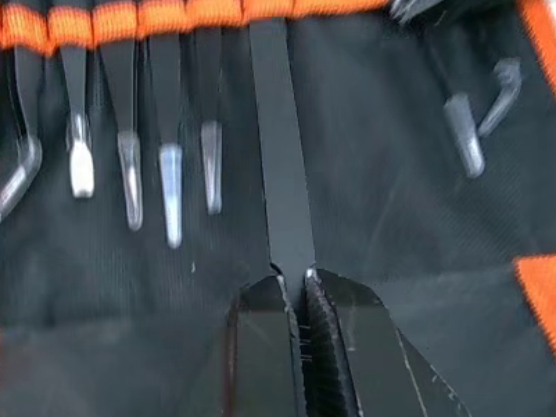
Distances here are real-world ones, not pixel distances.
Distance (the spot at pixel [50, 299], the spot at pixel [393, 352]) - 9 centimeters
closest to lens, the spot at pixel [50, 299] or the spot at pixel [97, 47] - The spot at pixel [50, 299]
the spot at pixel [393, 352] or the spot at pixel [122, 135] farther away - The spot at pixel [122, 135]
more distant: the spot at pixel [204, 288] or the spot at pixel [357, 24] - The spot at pixel [357, 24]
camera range to the spot at pixel [391, 383] - 6 centimeters
distance between the spot at pixel [357, 24] and the spot at pixel [122, 135] - 8 centimeters
